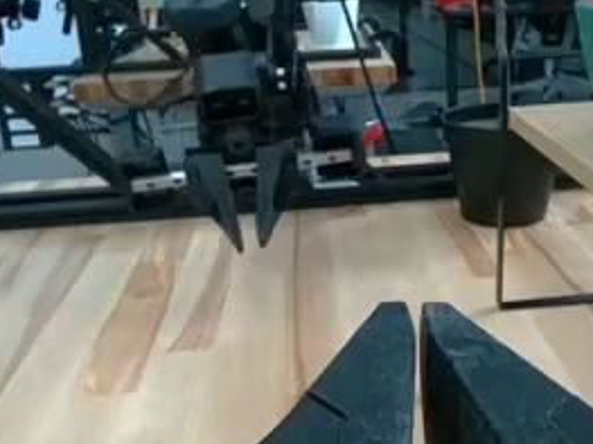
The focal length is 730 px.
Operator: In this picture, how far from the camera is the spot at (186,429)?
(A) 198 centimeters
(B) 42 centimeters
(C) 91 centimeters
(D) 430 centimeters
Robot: (B)
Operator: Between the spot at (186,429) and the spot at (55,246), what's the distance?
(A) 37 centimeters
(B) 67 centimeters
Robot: (A)
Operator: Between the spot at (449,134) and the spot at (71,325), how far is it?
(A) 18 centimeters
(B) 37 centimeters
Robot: (B)
